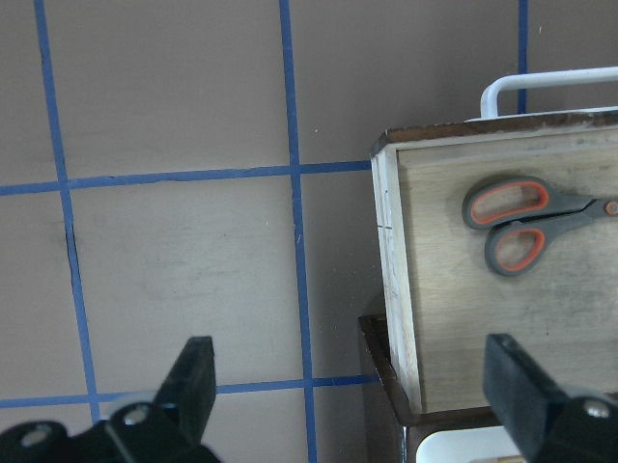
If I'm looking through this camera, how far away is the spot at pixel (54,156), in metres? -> 0.459
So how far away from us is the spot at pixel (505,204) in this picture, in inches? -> 14.5
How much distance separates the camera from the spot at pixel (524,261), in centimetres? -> 36.0
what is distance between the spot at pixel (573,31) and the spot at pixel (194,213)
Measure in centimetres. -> 43.1
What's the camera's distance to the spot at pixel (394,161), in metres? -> 0.314
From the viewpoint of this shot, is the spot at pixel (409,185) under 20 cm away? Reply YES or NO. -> NO
